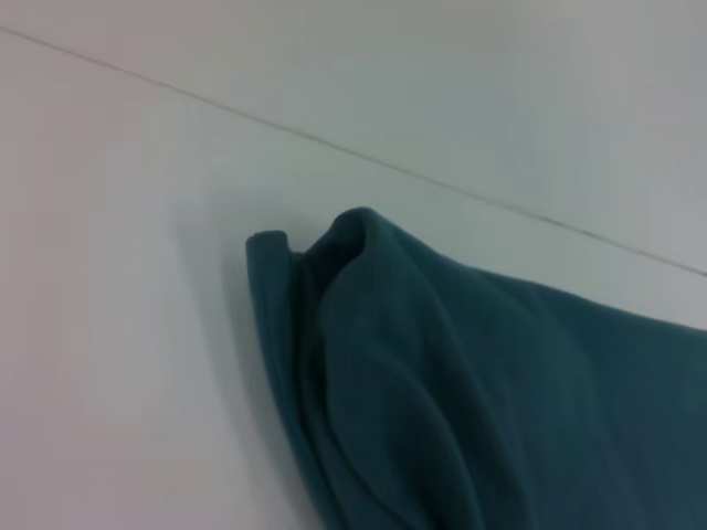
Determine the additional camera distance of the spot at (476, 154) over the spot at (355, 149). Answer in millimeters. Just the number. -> 56
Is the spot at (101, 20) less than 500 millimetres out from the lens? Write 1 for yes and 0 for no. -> 1
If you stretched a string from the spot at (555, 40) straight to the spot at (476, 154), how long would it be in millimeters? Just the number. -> 222
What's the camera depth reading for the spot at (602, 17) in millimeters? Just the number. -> 640
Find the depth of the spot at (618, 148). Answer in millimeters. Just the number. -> 485
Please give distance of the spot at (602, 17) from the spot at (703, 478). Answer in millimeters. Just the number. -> 474
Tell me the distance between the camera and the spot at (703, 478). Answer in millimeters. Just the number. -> 313
